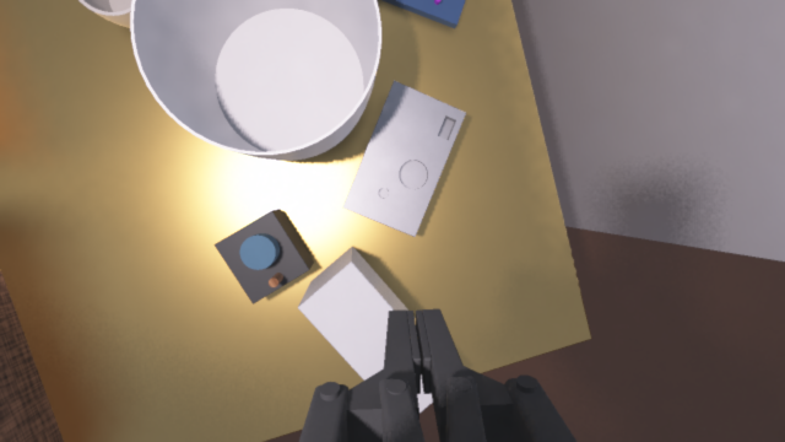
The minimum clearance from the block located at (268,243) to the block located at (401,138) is 2.4 inches.
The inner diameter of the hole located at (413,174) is 1.2 inches.
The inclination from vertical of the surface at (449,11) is 90 deg.
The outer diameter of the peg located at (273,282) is 0.4 inches.
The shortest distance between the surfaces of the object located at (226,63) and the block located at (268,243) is 2.0 inches.
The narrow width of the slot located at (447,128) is 0.5 inches.
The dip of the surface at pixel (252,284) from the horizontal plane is 0 deg.
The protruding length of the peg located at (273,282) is 1.1 inches.
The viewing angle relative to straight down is 6 deg.
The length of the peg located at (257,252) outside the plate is 0.9 inches.
